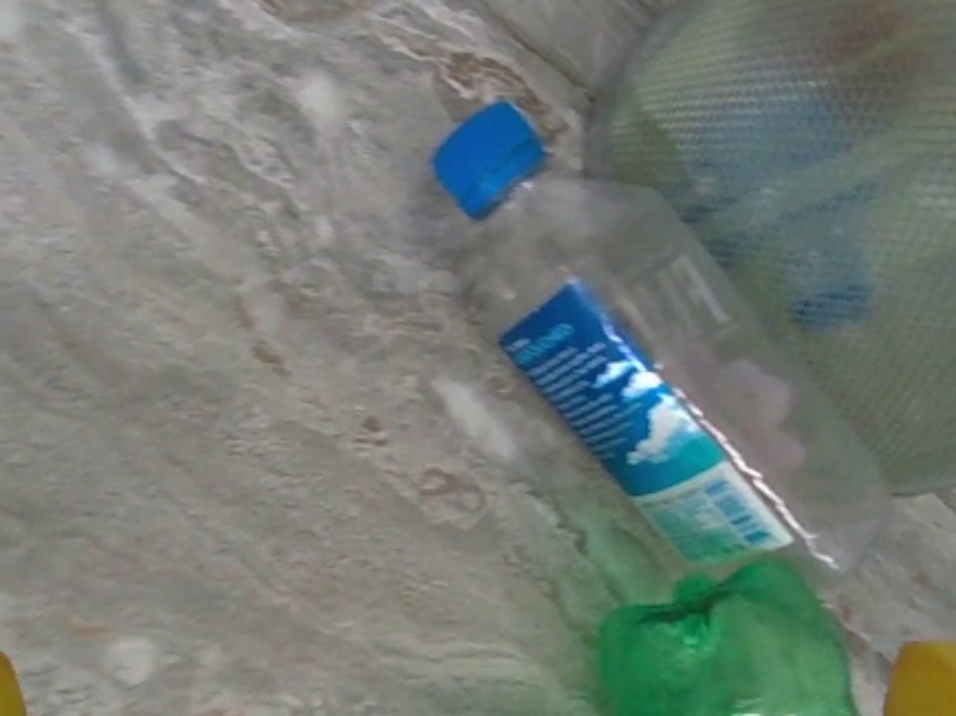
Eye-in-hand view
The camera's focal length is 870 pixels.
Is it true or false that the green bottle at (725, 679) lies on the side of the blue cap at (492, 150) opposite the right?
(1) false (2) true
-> (1)
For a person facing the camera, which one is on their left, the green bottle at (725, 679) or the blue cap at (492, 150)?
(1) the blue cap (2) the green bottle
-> (2)
